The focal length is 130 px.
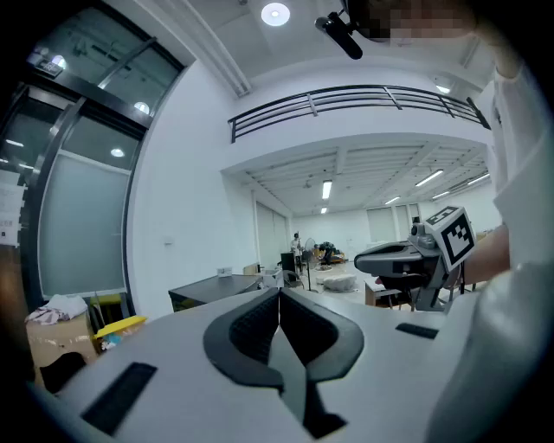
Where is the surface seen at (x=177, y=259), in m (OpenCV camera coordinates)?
(-1.097, 0.397, 1.187)

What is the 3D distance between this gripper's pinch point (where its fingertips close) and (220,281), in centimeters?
114.3

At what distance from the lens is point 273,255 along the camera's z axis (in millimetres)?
4429

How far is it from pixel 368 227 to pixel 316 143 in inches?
241.10

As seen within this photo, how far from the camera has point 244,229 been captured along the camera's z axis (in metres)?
2.640

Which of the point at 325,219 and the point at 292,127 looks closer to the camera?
the point at 292,127

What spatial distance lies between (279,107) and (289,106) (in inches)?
7.70

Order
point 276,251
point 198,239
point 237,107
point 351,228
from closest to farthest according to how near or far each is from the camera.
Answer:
point 198,239, point 237,107, point 276,251, point 351,228

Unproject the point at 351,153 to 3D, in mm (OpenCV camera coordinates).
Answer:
(1464, -1390, 2234)

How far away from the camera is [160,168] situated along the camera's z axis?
1060 millimetres

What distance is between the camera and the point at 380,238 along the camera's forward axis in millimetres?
5820

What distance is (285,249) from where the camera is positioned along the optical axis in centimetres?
595.9

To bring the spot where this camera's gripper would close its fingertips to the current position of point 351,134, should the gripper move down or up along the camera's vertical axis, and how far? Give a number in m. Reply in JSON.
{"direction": "up", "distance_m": 1.257}

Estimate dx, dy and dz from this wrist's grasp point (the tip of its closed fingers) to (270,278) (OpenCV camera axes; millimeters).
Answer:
(-149, 1011, 2270)

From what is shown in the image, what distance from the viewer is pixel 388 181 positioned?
3460 millimetres

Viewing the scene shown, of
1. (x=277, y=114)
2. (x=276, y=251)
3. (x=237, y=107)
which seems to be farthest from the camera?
(x=276, y=251)

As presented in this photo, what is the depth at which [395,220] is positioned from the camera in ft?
18.417

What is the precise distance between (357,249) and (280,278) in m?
5.120

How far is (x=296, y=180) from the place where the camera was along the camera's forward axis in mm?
3308

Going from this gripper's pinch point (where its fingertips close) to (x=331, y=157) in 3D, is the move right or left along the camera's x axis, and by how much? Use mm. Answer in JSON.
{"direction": "right", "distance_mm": 1072}

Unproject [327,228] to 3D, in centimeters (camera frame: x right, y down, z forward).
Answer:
(254.2, 31.3, 641.0)

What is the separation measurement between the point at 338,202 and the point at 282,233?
2.817 m

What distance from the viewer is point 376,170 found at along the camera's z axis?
2.795m

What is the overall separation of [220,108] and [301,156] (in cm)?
197.8

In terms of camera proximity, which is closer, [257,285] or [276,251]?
[257,285]

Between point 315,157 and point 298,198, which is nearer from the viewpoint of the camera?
point 315,157

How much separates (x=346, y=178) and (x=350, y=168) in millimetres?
537
